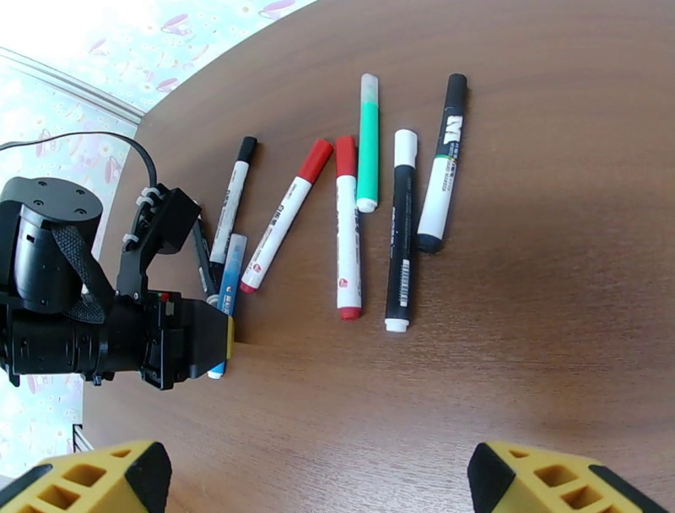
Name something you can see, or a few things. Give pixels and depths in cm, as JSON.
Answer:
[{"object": "black cap", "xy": [456, 85], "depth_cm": 22.1}, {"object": "green pen", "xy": [368, 143], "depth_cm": 25.8}, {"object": "white cap", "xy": [406, 148], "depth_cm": 23.7}]

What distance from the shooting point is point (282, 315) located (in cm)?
28.5

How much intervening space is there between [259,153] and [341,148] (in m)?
0.12

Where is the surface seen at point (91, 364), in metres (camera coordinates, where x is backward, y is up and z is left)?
(-0.188, -0.053, 0.154)

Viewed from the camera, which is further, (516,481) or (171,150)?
(171,150)

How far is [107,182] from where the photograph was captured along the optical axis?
659 mm

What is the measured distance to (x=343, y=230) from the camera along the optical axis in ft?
0.82

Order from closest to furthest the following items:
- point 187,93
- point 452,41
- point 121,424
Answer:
1. point 452,41
2. point 121,424
3. point 187,93

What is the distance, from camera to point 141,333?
0.721 ft

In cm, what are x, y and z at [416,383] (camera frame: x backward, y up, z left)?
(-21.2, -6.2, -5.5)

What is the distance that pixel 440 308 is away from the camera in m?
0.21

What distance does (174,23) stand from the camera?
17.46 inches

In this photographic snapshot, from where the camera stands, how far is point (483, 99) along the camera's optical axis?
8.69 inches

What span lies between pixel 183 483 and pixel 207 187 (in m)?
0.34

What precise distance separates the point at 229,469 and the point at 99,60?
2.529ft

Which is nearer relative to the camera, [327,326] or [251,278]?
[327,326]

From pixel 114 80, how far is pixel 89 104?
89mm

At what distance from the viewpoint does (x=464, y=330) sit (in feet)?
0.67
